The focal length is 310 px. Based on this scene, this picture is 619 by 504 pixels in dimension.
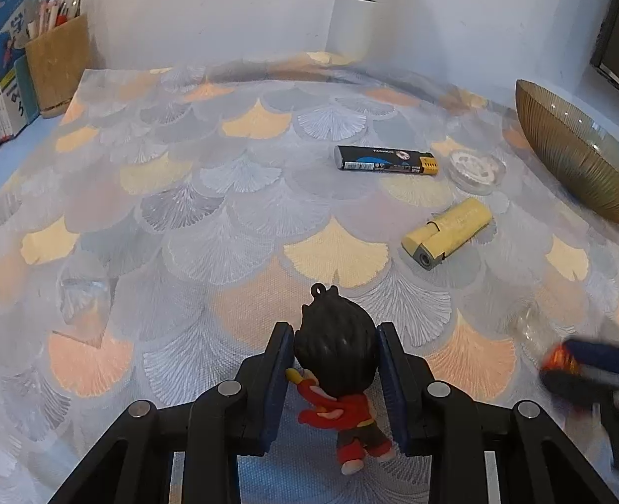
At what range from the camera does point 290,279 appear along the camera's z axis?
15.0 cm

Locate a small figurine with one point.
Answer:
(338, 368)

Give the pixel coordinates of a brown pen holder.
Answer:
(58,62)

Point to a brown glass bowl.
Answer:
(589, 164)

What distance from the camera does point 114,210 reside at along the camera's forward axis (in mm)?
167

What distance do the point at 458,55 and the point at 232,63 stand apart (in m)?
0.310

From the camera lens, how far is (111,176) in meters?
0.188

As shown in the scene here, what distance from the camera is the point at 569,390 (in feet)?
0.322

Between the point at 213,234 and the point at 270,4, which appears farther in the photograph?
the point at 270,4

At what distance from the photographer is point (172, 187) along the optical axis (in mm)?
184

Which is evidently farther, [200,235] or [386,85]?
[386,85]

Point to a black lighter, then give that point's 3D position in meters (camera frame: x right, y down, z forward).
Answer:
[385,160], at (0.055, -0.067, 0.211)

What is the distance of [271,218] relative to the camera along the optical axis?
174 mm

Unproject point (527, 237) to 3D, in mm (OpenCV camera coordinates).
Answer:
(166, -12, 190)

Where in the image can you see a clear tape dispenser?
(477, 165)

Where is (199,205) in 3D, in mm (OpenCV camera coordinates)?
(-67, -28, 176)

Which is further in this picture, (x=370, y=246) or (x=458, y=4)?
(x=458, y=4)

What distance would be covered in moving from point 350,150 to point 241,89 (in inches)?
5.44

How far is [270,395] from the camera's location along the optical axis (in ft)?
0.253

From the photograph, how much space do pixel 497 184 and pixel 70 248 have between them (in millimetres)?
331

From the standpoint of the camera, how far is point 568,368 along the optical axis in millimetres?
117

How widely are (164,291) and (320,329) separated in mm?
82

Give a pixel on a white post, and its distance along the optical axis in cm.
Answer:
(356, 15), 23.8 cm
